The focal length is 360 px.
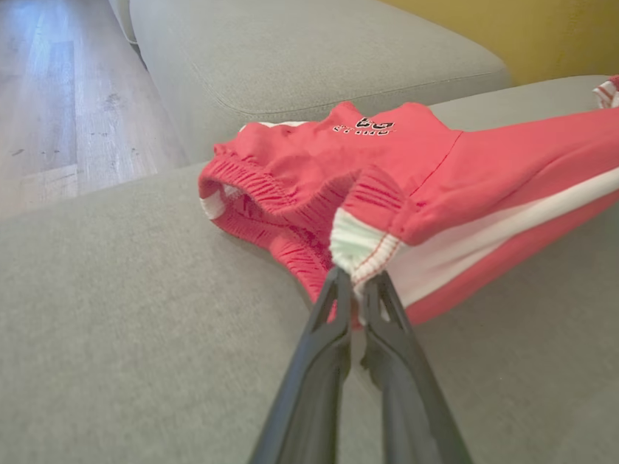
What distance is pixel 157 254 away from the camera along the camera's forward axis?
23.5 centimetres

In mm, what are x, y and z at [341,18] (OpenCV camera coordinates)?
(63, -414, 708)

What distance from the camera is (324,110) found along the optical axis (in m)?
0.513

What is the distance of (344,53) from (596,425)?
578mm

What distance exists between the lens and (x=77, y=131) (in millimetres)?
1169

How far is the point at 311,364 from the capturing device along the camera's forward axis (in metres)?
0.071

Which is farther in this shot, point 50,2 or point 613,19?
point 50,2

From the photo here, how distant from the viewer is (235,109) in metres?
0.511

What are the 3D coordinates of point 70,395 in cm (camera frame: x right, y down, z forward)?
(-10.8, 7.4, 17.0)

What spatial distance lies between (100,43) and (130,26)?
45.8 centimetres

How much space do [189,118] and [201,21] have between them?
24.2 centimetres

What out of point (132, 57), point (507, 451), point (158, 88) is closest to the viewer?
point (507, 451)

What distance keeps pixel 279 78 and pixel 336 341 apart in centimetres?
51.3

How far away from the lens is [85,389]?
6.77 inches

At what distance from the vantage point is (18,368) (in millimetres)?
183

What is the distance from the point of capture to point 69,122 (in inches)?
47.73

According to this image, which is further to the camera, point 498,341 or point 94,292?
point 94,292

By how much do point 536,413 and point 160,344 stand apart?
182 millimetres

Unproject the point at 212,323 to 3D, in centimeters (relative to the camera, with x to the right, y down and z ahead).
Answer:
(-5.0, 4.8, 19.3)

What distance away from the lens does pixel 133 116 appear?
4.050 ft

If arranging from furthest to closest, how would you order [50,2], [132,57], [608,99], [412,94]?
[50,2]
[132,57]
[412,94]
[608,99]

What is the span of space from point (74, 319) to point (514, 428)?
8.89 inches

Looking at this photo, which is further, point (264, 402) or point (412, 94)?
point (412, 94)
